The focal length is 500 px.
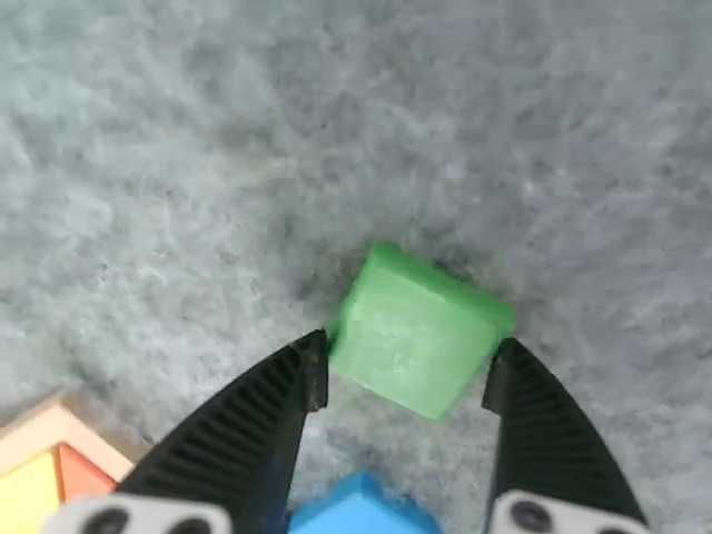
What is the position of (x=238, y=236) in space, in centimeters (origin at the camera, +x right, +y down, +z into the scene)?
(-2.6, -0.6, 11.7)

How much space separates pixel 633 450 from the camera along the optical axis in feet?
0.480

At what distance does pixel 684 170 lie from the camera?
0.104 m

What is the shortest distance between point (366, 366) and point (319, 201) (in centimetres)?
4.2

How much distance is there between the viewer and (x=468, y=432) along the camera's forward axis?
0.475ft

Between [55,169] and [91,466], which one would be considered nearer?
[55,169]

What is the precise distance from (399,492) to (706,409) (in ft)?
0.298

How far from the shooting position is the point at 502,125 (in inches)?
4.00

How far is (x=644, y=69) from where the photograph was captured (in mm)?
95

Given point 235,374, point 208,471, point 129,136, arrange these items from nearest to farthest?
point 208,471 → point 129,136 → point 235,374

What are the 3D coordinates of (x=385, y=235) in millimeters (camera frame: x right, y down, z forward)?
(8, -6, 115)

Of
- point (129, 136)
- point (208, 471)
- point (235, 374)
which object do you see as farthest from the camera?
point (235, 374)

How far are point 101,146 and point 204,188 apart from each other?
0.89 inches

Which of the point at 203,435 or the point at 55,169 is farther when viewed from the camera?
the point at 55,169

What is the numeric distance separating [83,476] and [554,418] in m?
0.133

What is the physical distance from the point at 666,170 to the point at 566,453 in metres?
0.061

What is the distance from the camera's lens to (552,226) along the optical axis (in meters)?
0.112

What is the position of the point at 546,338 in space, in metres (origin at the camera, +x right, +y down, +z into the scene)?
(0.049, 0.019, 0.127)

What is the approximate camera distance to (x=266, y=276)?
4.80 inches

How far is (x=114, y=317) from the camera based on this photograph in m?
0.131

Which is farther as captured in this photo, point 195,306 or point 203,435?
point 195,306

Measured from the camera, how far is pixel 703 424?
140 mm

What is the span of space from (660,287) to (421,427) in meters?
0.072
